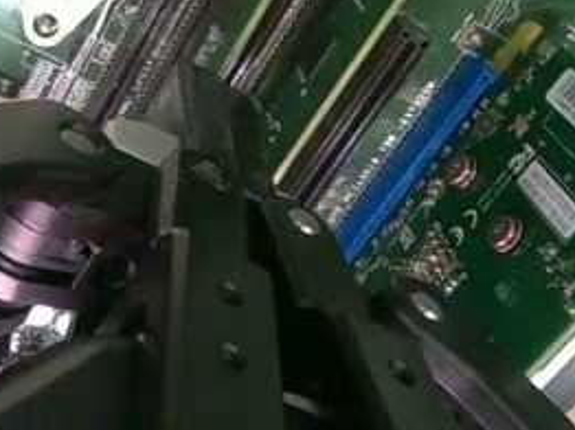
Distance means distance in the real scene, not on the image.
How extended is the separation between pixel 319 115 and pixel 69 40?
0.181 feet

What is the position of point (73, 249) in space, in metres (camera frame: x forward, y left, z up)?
(0.115, 0.029, -0.005)

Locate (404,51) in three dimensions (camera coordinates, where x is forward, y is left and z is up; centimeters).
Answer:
(18.6, -2.4, 3.4)

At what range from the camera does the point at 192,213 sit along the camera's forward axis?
11.3 cm

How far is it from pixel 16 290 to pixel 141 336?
0.025 m

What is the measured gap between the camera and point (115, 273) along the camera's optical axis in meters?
0.120

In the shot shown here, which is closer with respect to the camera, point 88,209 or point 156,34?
point 88,209

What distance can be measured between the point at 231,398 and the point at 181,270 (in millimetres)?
20

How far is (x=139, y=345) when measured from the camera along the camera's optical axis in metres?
0.091

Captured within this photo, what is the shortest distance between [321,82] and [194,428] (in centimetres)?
10.9

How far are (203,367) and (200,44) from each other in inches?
4.43

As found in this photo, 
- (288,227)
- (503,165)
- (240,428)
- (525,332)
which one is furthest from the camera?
(503,165)

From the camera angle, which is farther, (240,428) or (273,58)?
(273,58)

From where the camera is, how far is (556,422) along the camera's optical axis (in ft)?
0.390

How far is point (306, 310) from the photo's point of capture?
113mm

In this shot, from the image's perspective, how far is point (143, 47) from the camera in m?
0.182

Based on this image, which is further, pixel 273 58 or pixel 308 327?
pixel 273 58

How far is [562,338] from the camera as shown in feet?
0.481

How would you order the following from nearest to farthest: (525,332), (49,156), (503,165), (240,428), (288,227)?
(240,428) → (49,156) → (288,227) → (525,332) → (503,165)

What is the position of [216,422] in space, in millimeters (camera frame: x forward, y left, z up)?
(77, 6, -18)

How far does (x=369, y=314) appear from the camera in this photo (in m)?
0.123

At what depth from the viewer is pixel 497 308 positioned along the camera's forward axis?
0.161m

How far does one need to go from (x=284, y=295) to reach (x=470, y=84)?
0.305 ft
